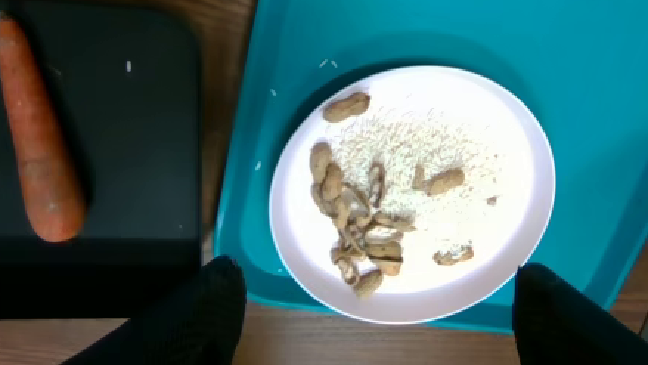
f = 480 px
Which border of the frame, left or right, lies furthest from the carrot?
right
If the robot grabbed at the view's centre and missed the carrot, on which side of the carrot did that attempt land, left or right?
right
